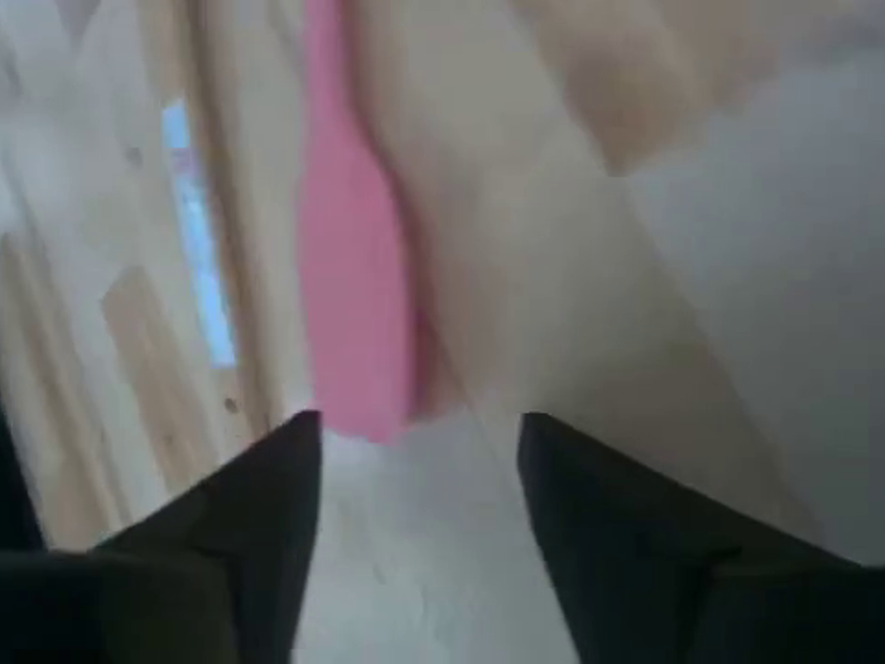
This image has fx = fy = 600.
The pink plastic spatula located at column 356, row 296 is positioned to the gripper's left.
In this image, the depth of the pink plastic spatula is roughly 129 millimetres.
